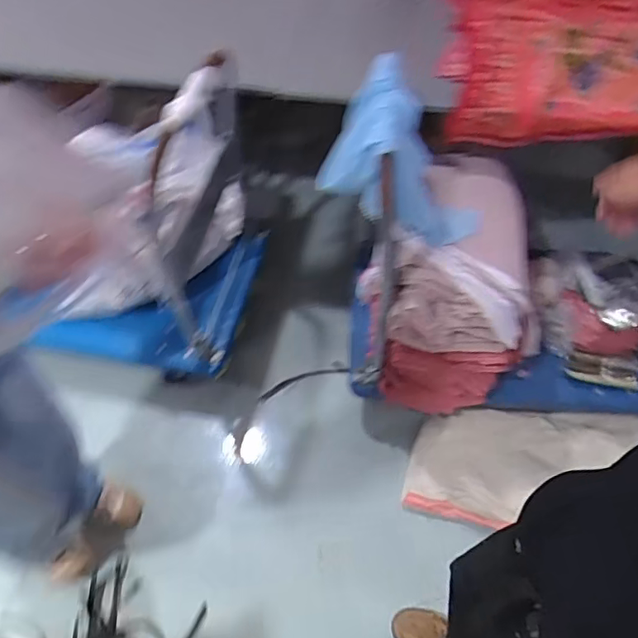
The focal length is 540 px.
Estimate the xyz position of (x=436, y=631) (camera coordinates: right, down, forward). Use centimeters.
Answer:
(26.5, 70.3, 121.3)

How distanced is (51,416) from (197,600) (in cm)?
62.8

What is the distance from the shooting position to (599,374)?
1428mm

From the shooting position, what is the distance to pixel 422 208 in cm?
123.0

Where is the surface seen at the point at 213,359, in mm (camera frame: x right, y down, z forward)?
(-293, 114, 1502)

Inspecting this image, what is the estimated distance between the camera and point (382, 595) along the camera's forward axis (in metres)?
1.31

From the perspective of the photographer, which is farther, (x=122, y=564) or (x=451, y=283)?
(x=122, y=564)

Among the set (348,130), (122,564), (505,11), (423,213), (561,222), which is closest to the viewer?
(348,130)

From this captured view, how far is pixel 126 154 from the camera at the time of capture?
5.113ft

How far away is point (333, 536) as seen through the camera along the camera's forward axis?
140.9 centimetres

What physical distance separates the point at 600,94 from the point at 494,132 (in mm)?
264

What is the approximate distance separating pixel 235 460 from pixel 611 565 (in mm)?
1196

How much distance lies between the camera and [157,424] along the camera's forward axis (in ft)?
5.13

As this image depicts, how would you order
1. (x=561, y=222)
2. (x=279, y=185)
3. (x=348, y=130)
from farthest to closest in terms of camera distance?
(x=279, y=185) > (x=561, y=222) > (x=348, y=130)

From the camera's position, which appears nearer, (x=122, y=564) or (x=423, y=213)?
(x=423, y=213)

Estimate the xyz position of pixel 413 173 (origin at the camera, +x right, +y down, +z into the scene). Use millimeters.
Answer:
(204, -314, 1164)

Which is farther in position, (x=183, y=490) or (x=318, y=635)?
(x=183, y=490)

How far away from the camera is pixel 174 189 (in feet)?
4.83

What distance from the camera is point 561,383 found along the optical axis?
1436 millimetres

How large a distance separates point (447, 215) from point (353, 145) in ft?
1.09

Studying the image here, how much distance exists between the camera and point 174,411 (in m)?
1.59

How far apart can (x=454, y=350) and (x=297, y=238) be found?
80.0 centimetres

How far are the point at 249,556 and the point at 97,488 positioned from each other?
43.0 cm
